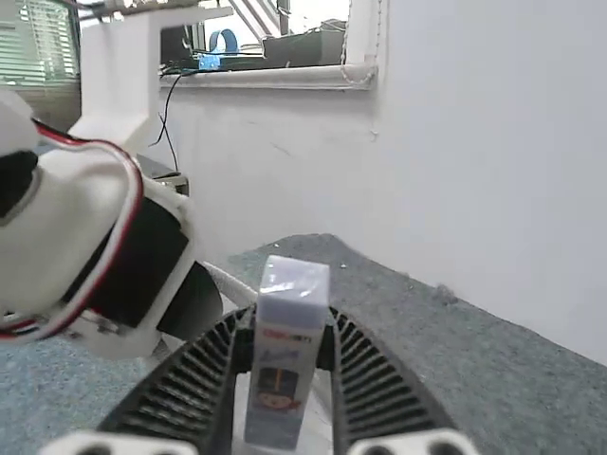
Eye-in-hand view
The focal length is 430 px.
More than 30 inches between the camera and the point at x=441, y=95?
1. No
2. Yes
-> 1
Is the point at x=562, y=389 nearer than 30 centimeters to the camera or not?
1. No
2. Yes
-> 1
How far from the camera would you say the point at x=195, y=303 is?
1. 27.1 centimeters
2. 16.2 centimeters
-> 2
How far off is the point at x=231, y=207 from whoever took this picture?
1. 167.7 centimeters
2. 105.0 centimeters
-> 2
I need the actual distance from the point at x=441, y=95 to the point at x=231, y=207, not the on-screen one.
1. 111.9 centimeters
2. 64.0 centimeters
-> 2
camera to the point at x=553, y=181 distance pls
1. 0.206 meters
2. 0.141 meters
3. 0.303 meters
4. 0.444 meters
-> 4
